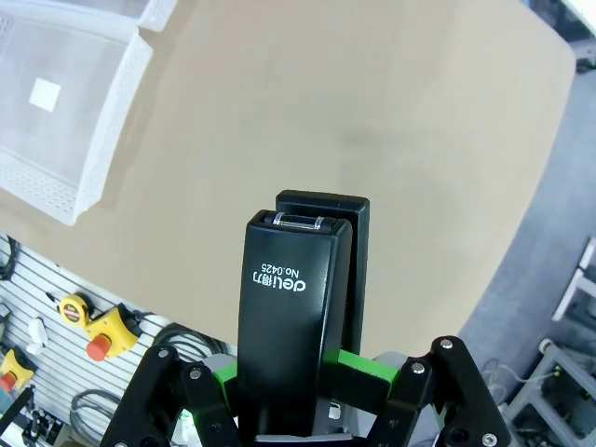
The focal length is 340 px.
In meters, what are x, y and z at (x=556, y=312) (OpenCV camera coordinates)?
(1.541, 0.492, 1.558)

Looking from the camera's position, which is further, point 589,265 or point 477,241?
point 589,265

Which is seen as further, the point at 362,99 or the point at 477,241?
the point at 477,241

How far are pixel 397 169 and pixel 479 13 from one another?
0.239m

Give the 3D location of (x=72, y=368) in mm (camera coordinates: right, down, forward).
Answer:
(-510, 311, 594)

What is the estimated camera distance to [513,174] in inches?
14.87

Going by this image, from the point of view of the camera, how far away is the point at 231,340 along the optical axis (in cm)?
42.7

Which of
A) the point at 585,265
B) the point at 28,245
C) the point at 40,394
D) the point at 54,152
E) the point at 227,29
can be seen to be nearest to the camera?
the point at 227,29

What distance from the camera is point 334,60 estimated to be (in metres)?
0.336

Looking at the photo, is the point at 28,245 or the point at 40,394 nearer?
the point at 28,245

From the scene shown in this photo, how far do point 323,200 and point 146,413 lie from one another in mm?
86

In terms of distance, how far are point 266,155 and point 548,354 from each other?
213.2cm

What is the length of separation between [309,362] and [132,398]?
56 millimetres

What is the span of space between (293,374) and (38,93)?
464 mm

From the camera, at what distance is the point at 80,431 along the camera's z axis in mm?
640

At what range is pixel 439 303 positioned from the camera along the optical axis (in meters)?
0.424

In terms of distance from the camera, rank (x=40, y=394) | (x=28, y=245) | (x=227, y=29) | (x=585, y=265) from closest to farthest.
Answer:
(x=227, y=29) → (x=28, y=245) → (x=40, y=394) → (x=585, y=265)

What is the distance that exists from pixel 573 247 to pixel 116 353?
6.904ft

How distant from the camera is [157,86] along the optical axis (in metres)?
0.335

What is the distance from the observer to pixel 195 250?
39.0 centimetres

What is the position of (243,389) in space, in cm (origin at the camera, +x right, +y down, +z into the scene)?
(-1.7, 5.0, 9.7)

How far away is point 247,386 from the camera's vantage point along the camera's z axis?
97 millimetres

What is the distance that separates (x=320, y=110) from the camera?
351 mm
